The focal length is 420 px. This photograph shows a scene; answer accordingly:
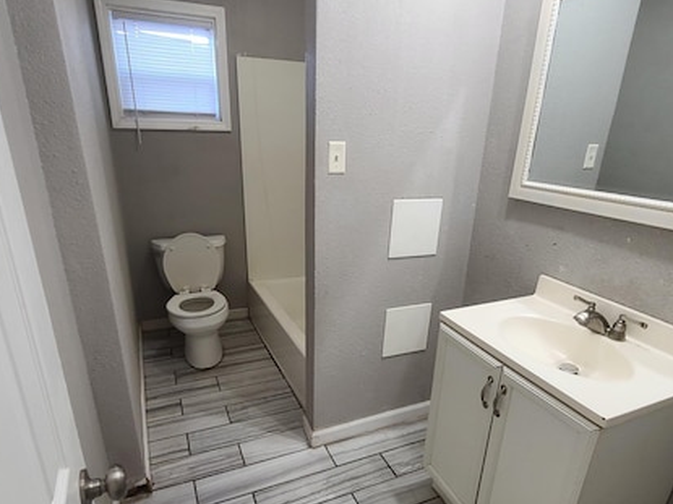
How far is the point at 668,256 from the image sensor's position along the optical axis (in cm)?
124

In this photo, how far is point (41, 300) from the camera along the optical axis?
640 mm

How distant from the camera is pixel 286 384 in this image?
243 cm

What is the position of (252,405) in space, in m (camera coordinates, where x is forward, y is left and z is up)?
(2.22, 0.46, -0.85)

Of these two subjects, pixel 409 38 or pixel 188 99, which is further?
pixel 188 99

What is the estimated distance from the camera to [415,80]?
5.54 ft

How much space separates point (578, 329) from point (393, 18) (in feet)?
4.19

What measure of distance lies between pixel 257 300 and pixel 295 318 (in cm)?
32

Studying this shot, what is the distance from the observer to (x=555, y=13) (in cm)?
156

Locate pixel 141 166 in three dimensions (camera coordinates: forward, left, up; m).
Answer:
(2.77, 1.24, 0.53)

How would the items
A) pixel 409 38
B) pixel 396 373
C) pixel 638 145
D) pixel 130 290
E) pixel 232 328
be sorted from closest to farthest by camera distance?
1. pixel 638 145
2. pixel 409 38
3. pixel 396 373
4. pixel 130 290
5. pixel 232 328

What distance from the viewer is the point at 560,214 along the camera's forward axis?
5.15 ft

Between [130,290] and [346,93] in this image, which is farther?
[130,290]

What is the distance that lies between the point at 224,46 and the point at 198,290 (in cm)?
158

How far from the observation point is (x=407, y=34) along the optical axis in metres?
1.63

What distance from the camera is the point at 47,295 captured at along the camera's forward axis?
105cm

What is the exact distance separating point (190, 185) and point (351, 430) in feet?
6.34

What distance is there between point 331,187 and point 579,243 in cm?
92

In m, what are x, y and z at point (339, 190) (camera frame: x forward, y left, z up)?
(1.67, -0.01, 0.23)

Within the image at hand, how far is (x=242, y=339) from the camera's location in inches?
117

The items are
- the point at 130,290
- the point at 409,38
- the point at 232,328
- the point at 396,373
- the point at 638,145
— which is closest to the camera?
the point at 638,145

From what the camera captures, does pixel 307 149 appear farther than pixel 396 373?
No

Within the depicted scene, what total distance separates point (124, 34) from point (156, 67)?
0.22 metres
